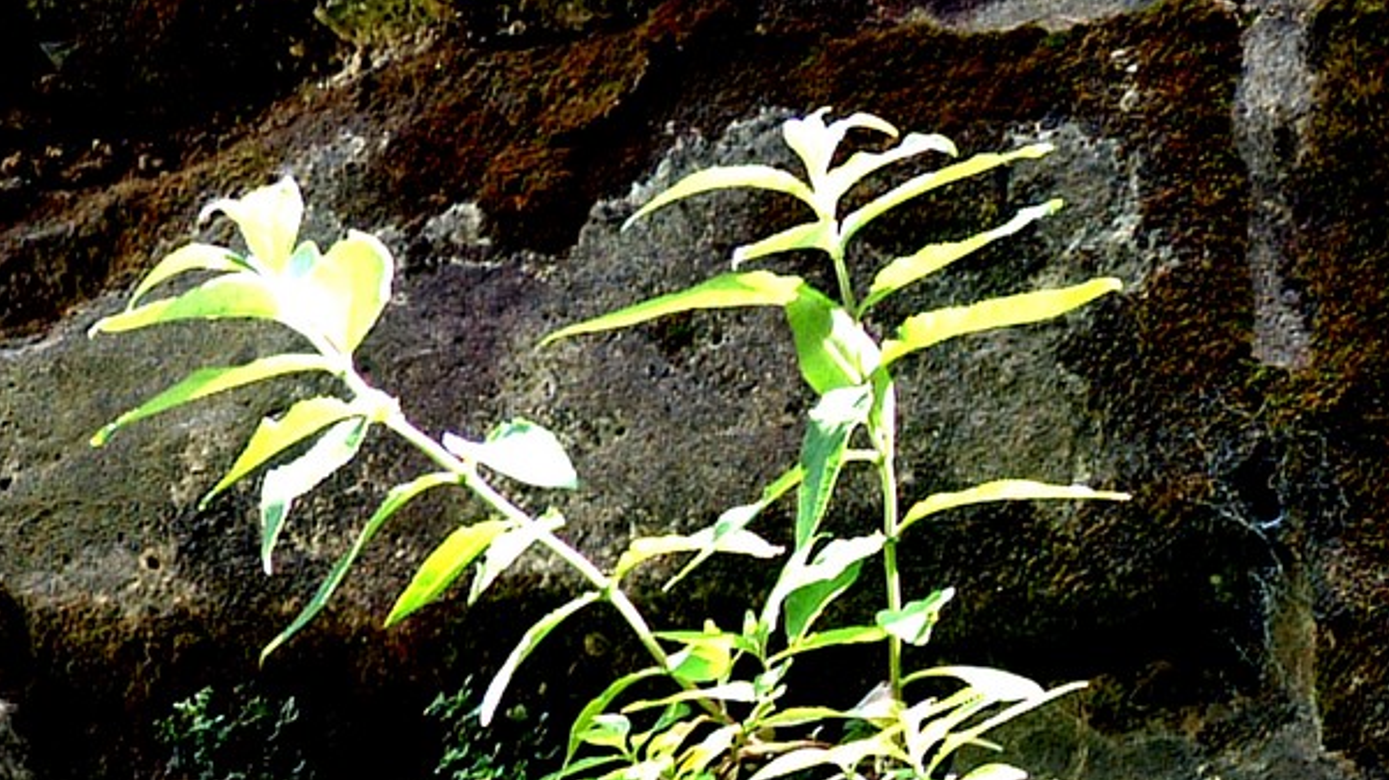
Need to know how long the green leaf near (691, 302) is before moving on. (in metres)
~0.09 m.
